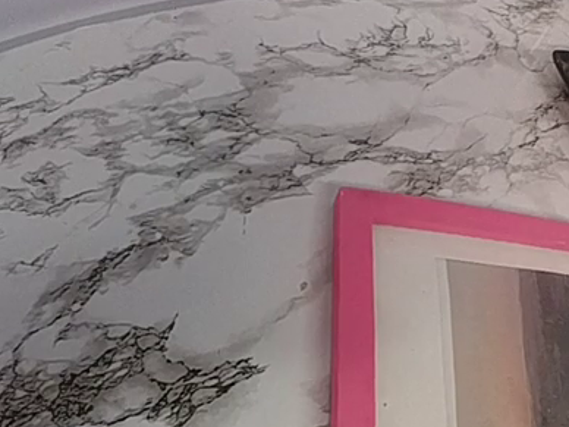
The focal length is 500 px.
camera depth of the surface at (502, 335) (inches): 10.9
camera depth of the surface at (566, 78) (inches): 16.2
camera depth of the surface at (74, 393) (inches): 9.5
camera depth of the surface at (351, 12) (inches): 17.4
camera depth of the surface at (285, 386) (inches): 10.2
